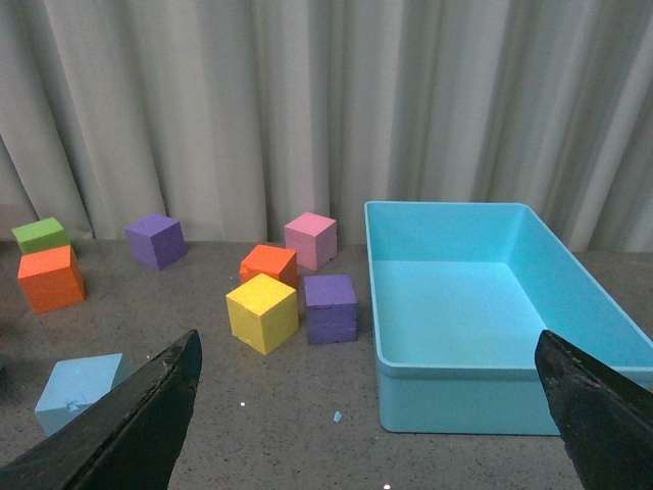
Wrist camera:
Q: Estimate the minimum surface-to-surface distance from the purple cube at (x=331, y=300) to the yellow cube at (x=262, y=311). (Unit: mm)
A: 10
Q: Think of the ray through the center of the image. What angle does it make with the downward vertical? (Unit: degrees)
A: 61
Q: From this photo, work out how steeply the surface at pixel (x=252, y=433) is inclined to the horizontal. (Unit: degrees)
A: 0
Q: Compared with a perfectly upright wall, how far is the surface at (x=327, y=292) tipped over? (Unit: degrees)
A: 88
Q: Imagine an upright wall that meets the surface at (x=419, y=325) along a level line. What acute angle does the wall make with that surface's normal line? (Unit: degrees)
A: 1
